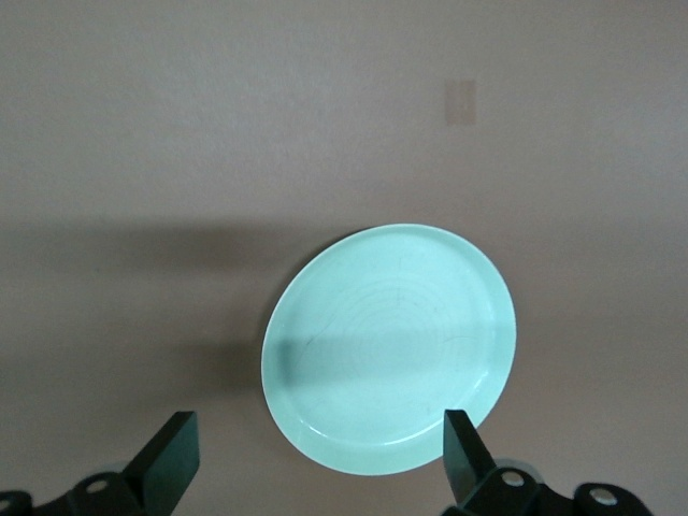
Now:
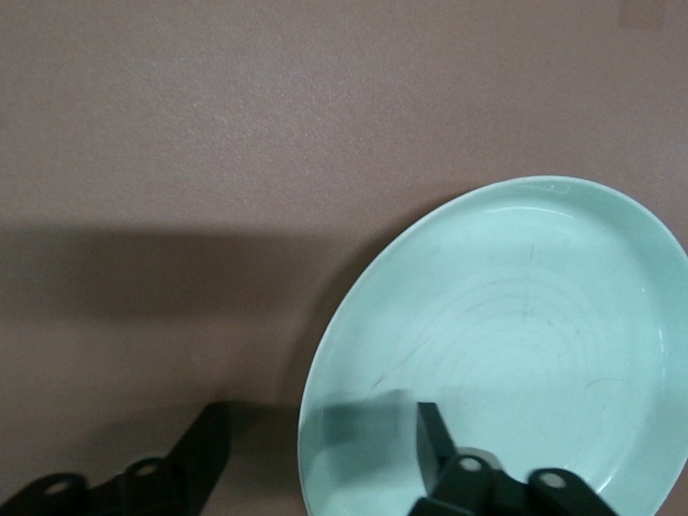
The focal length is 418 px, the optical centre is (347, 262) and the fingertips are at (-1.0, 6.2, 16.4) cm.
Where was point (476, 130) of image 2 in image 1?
[365, 193]
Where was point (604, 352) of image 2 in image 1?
[455, 320]
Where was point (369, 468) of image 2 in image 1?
[305, 383]
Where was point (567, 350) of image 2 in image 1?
[429, 320]
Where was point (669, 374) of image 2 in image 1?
[497, 332]
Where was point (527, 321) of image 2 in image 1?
[400, 304]
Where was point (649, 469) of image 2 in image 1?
[489, 388]
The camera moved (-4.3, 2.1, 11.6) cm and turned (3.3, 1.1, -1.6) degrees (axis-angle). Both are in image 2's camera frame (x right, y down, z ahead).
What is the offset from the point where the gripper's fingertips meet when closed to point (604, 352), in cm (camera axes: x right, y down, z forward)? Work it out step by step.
Match in image 1: (455, 320)
Lens distortion: small
Without the rotation = (455, 320) rotated by (-3.3, -1.1, 1.6) degrees = (446, 347)
Parallax in x = 446 - 604 = -158 px
Pixels from centre = 446 - 347 = 99 px
Depth = (focal length × move right - pixels from centre × move ahead) / parallax = (418 × (-4.3) - 99 × 11.6) / (-158) = (-1797.4 - 1148.4) / (-158) = -2945.8 / (-158) = 18.6 cm
Right of the camera = (x - centre x) × depth / focal length = (604 - 347) × 18.6 / 418 = 11.4 cm
Down from the camera = (y - centre y) × depth / focal length = (352 - 262) × 18.6 / 418 = 4.0 cm
From the fingertips = (right, down, depth) - fingertips = (11.4, 4.0, 18.6) - (-1.0, 6.2, 16.4) = (12.4, -2.2, 2.2) cm
Between the fingers? no
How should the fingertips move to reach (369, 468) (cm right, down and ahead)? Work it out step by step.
Match in image 1: (305, 383)
Lens distortion: small
Without the rotation = (305, 383) rotated by (-3.3, -1.1, 1.6) degrees = (292, 408)
Parallax in x = 292 - 369 = -77 px
Pixels from centre = 292 - 347 = -55 px
Depth = (focal length × move right - pixels from centre × move ahead) / parallax = (418 × (-4.3) - (-55) × 11.6) / (-77) = (-1797.4 - (-638)) / (-77) = -1159.4 / (-77) = 15.1 cm
Right of the camera = (x - centre x) × depth / focal length = (369 - 347) × 15.1 / 418 = 0.8 cm
Down from the camera = (y - centre y) × depth / focal length = (468 - 262) × 15.1 / 418 = 7.4 cm
From the fingertips = (right, down, depth) - fingertips = (0.8, 7.4, 15.1) - (-1.0, 6.2, 16.4) = (1.8, 1.2, -1.3) cm
Between the fingers? maybe
